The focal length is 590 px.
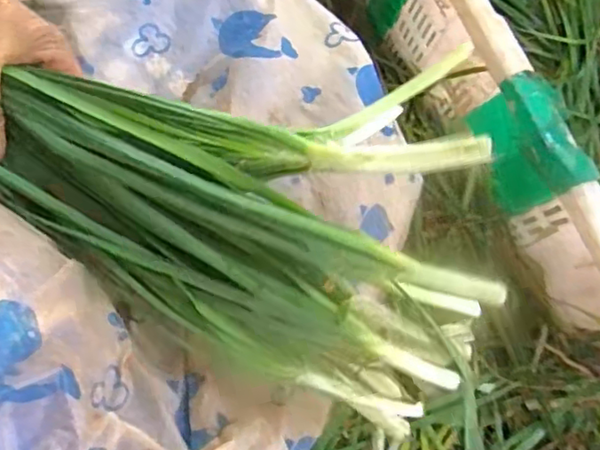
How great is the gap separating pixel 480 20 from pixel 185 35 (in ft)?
0.85

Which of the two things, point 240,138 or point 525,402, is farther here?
point 525,402

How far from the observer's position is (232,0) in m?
0.41

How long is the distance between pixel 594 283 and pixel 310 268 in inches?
14.90

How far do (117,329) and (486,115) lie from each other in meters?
0.45

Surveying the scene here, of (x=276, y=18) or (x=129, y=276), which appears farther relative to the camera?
(x=276, y=18)

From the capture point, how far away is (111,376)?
0.950 ft

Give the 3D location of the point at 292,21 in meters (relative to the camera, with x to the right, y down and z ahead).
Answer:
(-0.006, -0.146, 0.419)

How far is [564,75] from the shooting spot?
0.70 m

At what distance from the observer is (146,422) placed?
0.29 meters

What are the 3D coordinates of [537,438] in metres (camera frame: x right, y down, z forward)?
(0.207, 0.187, 0.569)

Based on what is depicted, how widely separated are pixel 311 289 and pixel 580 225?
0.30m

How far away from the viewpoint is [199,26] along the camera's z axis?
0.40 m

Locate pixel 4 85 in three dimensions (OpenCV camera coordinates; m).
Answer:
(-0.151, -0.071, 0.286)

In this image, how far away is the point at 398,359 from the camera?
28.7 cm

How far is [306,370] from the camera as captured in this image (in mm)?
297

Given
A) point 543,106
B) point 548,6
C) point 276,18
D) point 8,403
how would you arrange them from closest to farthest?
point 8,403 < point 276,18 < point 543,106 < point 548,6

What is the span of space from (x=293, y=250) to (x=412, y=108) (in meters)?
0.47

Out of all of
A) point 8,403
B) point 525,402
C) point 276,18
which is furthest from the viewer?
point 525,402

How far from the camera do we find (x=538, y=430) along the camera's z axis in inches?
22.49

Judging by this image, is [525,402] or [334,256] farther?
[525,402]

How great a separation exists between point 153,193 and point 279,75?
0.15 m

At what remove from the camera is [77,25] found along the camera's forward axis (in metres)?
0.36
